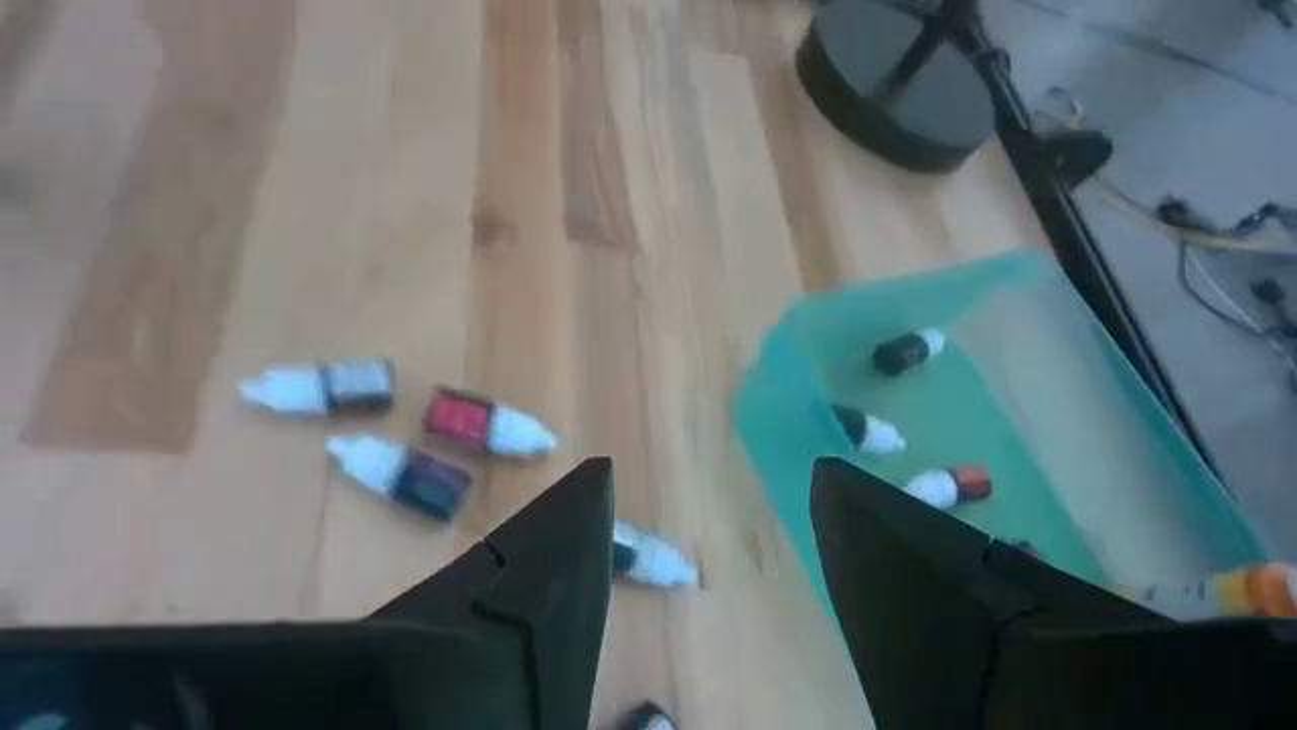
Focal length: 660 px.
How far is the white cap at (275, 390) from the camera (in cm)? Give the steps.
Real size ≈ 2.8 cm
Opposite edges: (240, 390), (323, 390)
Size in the image = 323 - 240 = 83 px
Distance = focal length * real size / size in the image = 660 * 2.8 / 83 = 22.3 cm
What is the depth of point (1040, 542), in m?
0.330
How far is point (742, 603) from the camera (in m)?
0.261
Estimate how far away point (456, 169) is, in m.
0.316
